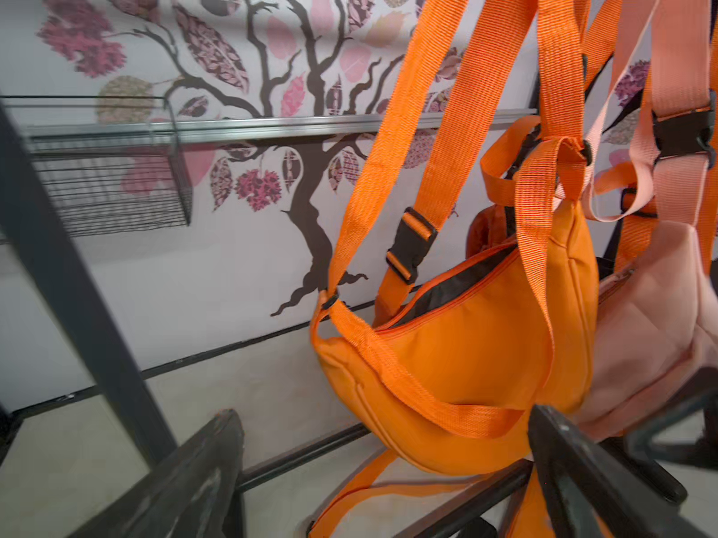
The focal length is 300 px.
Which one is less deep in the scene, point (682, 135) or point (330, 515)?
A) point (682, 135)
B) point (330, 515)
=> A)
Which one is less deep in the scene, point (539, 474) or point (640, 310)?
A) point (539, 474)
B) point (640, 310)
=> A)
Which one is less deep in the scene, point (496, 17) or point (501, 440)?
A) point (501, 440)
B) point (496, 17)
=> B)
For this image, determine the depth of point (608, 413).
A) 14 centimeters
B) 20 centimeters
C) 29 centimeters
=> C)
